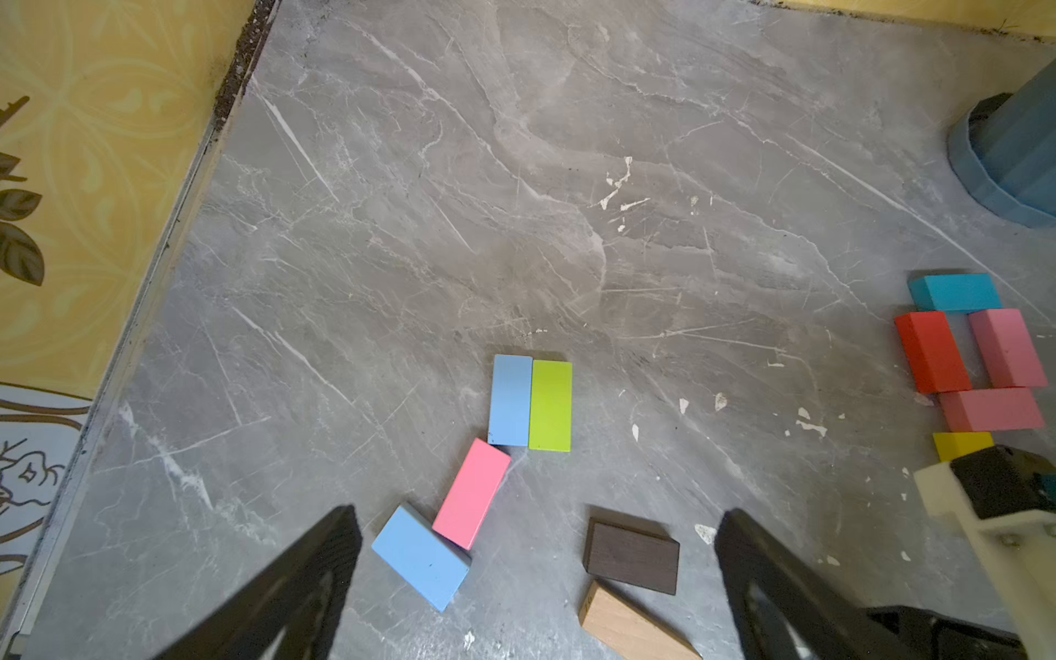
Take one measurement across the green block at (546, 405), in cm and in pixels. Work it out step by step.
True span ≈ 2.9 cm
Edges: (531, 405), (571, 407)
Span in the image = sqrt((571 - 531)^2 + (407 - 405)^2) = 40 px
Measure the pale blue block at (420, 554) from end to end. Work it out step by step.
True span ≈ 6.0 cm
Edges: (385, 524), (458, 588)
Span in the image = sqrt((458 - 385)^2 + (588 - 524)^2) = 97 px
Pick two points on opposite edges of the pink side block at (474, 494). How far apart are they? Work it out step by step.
True span ≈ 2.8 cm
Edges: (452, 484), (490, 502)
Span in the image = sqrt((490 - 452)^2 + (502 - 484)^2) = 42 px
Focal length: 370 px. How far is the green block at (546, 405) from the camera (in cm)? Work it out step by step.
Depth = focal length * true span / span in the image = 370 * 2.9 / 40 = 26.8 cm
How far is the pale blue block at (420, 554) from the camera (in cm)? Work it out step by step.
Depth = focal length * true span / span in the image = 370 * 6.0 / 97 = 22.9 cm
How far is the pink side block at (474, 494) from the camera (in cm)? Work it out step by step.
Depth = focal length * true span / span in the image = 370 * 2.8 / 42 = 24.7 cm
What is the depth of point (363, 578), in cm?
24.6
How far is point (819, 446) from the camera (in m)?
0.28
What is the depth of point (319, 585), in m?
0.08
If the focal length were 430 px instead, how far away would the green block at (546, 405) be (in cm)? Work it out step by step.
Depth = focal length * true span / span in the image = 430 * 2.9 / 40 = 31.2 cm
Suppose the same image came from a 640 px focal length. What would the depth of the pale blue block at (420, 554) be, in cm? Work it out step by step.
Depth = focal length * true span / span in the image = 640 * 6.0 / 97 = 39.6 cm
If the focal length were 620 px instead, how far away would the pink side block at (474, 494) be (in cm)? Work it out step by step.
Depth = focal length * true span / span in the image = 620 * 2.8 / 42 = 41.3 cm
